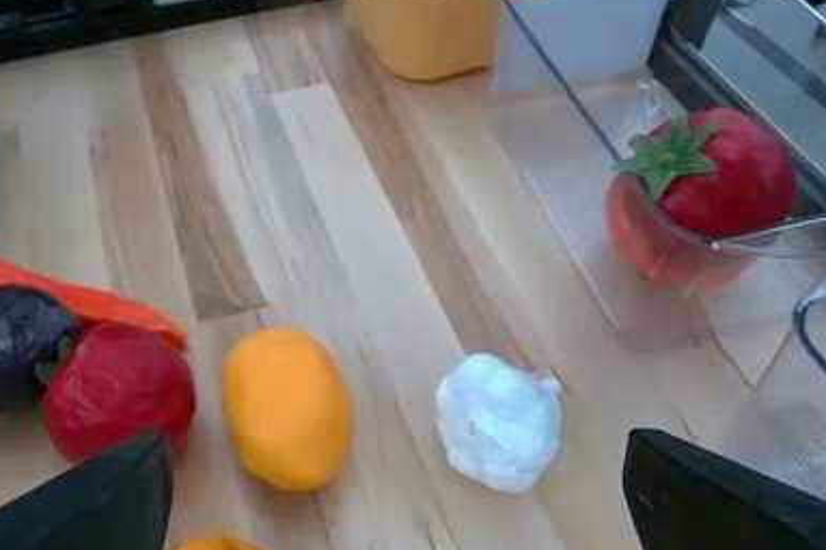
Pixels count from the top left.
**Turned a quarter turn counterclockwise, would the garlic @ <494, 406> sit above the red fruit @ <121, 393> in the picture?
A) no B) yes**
B) yes

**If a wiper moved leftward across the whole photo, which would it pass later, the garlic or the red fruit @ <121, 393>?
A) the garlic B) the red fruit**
B) the red fruit

